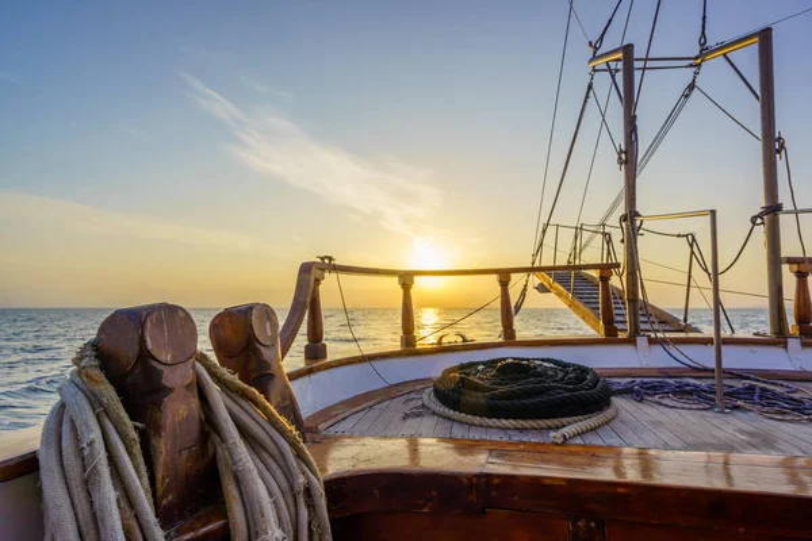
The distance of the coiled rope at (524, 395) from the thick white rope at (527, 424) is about 0.5 feet.
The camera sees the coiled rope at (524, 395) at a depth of 8.3 feet.
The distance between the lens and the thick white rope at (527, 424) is 7.9 feet.
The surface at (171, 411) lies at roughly 4.5 feet from the camera.
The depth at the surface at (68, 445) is 4.2 feet.
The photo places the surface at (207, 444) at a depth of 4.8 feet.
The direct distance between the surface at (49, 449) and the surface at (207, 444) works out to 1.2 feet.
